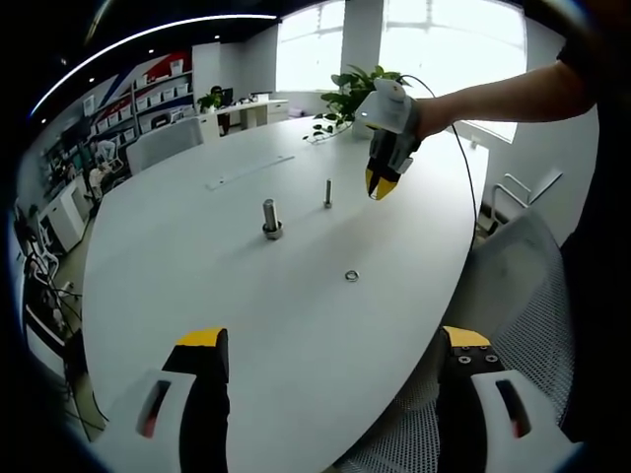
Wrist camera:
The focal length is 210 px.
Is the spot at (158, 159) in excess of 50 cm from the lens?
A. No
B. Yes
B.

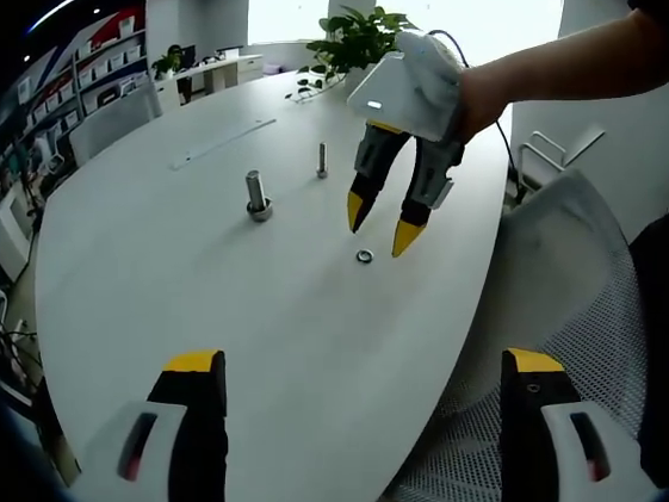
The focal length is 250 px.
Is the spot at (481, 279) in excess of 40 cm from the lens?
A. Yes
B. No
B.

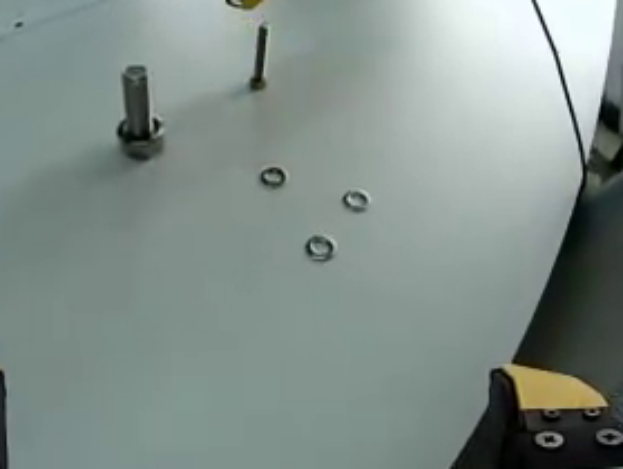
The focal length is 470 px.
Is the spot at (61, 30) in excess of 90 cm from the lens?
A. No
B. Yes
A.

